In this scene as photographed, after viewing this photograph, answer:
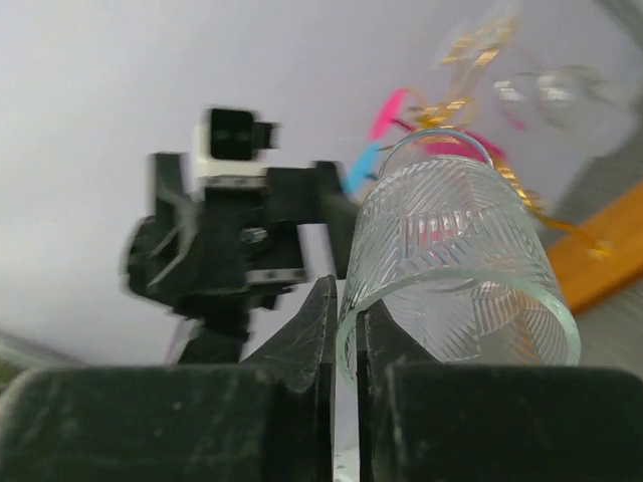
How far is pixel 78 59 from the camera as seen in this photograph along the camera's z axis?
65.6 centimetres

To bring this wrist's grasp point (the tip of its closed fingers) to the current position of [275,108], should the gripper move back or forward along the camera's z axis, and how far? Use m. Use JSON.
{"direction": "forward", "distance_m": 0.551}

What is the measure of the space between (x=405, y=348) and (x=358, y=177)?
43.4 centimetres

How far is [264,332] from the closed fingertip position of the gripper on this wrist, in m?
0.695

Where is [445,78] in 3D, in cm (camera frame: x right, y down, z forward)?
(20.7, -26.9, 70.5)

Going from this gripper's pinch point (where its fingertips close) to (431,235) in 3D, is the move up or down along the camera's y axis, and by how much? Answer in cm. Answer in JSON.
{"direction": "up", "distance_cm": 1.9}

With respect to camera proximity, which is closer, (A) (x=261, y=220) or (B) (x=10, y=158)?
(A) (x=261, y=220)

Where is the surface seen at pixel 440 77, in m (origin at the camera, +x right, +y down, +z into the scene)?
(0.198, -0.270, 0.704)

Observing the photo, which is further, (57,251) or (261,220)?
(57,251)

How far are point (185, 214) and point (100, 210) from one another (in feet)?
1.792

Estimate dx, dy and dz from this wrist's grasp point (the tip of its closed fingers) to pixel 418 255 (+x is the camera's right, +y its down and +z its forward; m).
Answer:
(0.018, -0.013, -0.030)

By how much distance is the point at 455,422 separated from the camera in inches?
1.23

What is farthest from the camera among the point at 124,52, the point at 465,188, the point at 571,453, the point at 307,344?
the point at 124,52

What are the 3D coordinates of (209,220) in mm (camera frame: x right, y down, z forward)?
(-79, -15, 319)

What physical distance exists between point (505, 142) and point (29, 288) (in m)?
0.849

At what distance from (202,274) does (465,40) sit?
0.610m

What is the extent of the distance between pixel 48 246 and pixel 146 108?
27.9cm

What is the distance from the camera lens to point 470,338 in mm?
146

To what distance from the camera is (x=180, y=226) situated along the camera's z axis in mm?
264

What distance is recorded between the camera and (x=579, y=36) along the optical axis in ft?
2.298

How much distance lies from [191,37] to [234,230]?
18.47 inches

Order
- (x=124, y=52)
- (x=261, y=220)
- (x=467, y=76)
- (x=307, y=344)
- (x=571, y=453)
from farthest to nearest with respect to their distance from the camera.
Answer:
(x=467, y=76), (x=124, y=52), (x=261, y=220), (x=307, y=344), (x=571, y=453)

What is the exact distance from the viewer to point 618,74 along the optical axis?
2.374 ft

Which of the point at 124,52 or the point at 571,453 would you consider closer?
the point at 571,453

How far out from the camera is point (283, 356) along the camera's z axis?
82 mm

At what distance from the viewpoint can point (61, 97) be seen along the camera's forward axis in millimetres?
671

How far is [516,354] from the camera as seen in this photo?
0.139 meters
